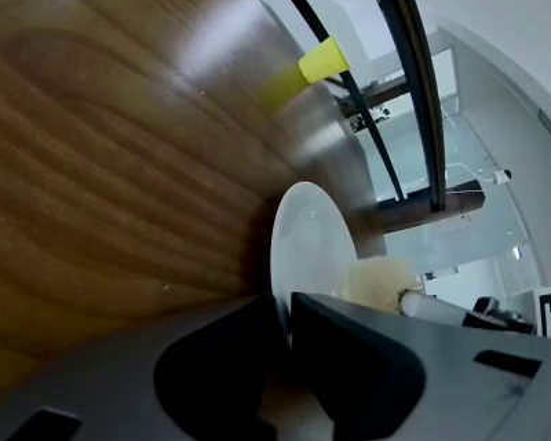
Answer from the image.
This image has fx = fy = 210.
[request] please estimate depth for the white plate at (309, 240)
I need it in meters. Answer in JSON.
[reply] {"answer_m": 0.165}
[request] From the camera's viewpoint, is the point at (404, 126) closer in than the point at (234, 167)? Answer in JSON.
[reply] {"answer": false}
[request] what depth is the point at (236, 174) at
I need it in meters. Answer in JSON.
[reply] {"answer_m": 0.126}
